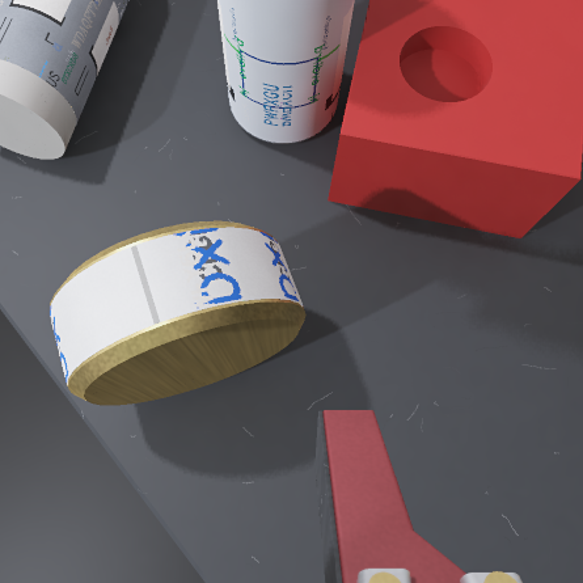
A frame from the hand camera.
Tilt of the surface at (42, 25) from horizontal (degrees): 26
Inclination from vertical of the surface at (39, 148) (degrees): 0
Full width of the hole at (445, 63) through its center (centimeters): 3.7
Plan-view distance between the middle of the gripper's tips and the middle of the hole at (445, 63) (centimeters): 18.1
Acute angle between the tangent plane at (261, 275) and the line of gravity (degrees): 46
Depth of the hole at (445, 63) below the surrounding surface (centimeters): 1.3
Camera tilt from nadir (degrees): 19
